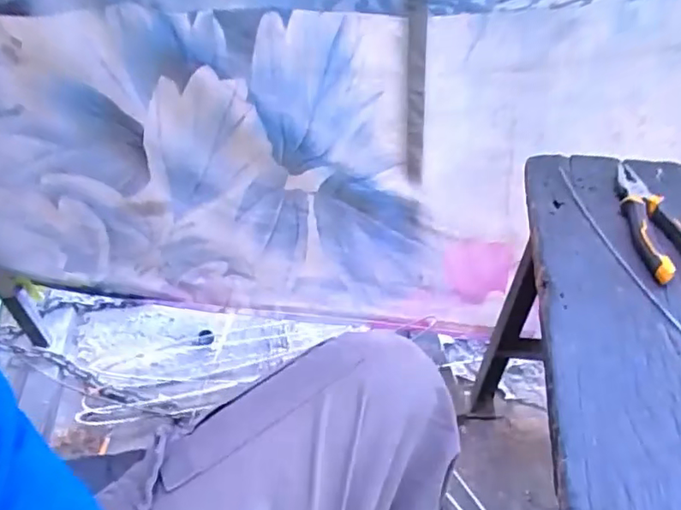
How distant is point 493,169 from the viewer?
90.0cm

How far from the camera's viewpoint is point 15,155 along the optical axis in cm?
81.3

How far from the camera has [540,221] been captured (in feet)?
2.148

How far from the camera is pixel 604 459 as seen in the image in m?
0.432

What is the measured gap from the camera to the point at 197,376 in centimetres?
100.0

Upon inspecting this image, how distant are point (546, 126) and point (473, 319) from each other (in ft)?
1.132

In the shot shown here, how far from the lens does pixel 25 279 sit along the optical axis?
0.939 meters

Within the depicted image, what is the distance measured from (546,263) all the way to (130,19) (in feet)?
1.904

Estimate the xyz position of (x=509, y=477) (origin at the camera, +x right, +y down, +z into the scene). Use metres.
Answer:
(0.254, 0.336, 0.848)

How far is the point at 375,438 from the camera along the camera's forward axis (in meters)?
0.402

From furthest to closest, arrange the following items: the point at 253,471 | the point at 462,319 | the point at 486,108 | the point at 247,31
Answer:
1. the point at 462,319
2. the point at 486,108
3. the point at 247,31
4. the point at 253,471

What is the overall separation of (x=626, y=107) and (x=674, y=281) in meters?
0.397

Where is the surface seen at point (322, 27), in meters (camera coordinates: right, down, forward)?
(-0.023, -0.301, 0.762)

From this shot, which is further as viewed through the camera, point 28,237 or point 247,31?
point 28,237

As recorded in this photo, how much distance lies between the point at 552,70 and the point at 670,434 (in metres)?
0.561

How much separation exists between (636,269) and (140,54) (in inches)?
25.97

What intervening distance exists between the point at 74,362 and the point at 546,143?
88.3cm

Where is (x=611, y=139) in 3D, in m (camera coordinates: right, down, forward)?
(0.435, -0.186, 0.893)

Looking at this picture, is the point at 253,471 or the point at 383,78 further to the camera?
the point at 383,78

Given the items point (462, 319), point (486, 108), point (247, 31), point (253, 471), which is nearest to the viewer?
point (253, 471)

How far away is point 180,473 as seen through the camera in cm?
39.0

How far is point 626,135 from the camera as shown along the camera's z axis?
0.882 m
